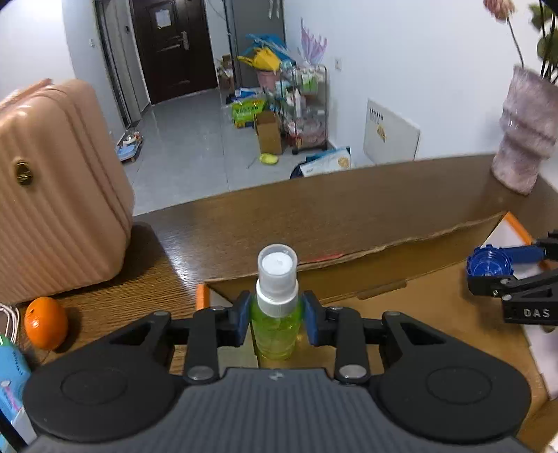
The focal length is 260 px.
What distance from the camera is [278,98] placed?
6.368 ft

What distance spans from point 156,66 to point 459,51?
412.6cm

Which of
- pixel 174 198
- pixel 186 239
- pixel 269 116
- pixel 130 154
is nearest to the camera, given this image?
pixel 186 239

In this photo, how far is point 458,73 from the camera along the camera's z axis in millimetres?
583

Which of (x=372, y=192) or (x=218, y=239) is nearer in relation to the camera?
(x=218, y=239)

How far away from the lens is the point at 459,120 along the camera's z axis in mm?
665

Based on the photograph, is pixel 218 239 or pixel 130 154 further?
pixel 130 154

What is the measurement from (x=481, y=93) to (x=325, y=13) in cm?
125.9

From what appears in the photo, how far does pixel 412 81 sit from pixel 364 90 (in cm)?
38.7

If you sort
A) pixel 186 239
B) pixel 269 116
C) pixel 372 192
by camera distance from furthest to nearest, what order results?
pixel 269 116, pixel 372 192, pixel 186 239

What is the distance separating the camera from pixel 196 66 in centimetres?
336.5

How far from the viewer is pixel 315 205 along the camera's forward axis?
0.342m

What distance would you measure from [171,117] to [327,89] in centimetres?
220.3

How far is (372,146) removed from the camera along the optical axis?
4.119 ft

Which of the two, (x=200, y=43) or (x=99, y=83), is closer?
(x=99, y=83)

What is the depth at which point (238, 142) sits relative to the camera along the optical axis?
2.137 meters

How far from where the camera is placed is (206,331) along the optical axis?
82 millimetres

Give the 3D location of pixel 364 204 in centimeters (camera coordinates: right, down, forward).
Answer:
(11.7, -3.8, 33.6)

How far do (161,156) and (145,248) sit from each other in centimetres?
215.1

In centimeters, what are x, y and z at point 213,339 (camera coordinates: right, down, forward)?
(-2.1, 3.4, 7.7)

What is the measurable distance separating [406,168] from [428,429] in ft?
1.427

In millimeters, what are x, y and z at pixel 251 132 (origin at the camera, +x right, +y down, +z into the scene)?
(-236, -919, 2255)

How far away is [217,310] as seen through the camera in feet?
0.332
